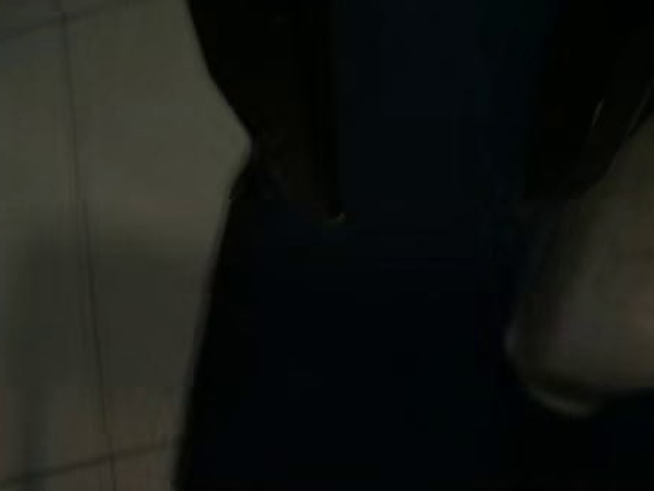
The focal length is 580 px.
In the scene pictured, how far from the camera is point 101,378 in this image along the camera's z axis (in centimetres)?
73.4

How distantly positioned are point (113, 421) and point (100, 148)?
0.37m

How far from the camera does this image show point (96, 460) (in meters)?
0.71

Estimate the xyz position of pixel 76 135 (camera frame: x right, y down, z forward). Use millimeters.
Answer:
(-346, -152, 857)

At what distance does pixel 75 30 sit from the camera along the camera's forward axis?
0.90m

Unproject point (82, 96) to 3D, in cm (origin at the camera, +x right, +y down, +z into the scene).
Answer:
(-34.3, -21.0, 87.3)

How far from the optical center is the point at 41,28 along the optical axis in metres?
0.92

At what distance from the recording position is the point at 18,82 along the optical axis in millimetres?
902

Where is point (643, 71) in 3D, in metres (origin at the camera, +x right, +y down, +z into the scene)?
(0.037, -0.021, 0.066)

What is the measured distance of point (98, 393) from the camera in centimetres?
72.9

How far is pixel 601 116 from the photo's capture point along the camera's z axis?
75 millimetres

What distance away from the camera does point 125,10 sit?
89.4 cm

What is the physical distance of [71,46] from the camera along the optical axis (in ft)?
2.95
